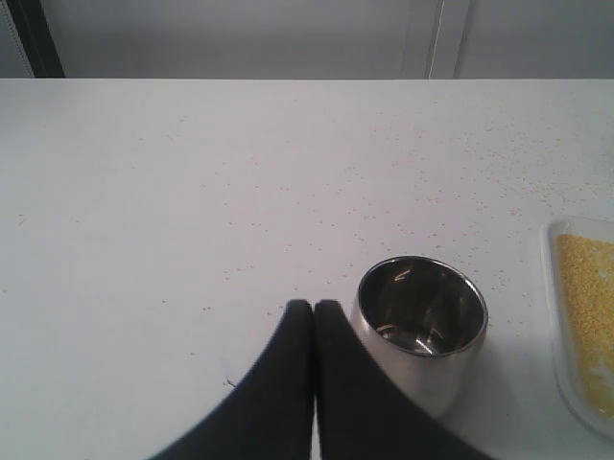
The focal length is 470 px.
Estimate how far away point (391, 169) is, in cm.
47.7
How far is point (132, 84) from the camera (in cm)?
63.2
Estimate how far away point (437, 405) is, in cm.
24.7
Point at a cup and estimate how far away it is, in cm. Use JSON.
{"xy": [421, 321], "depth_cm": 29.1}
